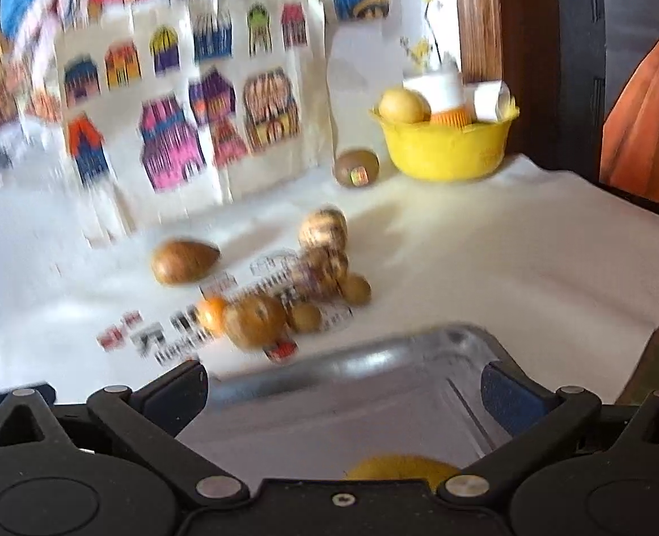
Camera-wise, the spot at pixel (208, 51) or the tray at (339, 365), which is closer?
The tray at (339, 365)
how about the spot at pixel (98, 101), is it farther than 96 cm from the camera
No
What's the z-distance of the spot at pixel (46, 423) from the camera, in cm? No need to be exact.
7 cm
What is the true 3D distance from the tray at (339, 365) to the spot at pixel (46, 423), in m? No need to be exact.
0.26 m
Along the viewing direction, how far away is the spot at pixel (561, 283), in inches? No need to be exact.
14 in
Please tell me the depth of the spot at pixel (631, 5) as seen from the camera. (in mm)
477 mm
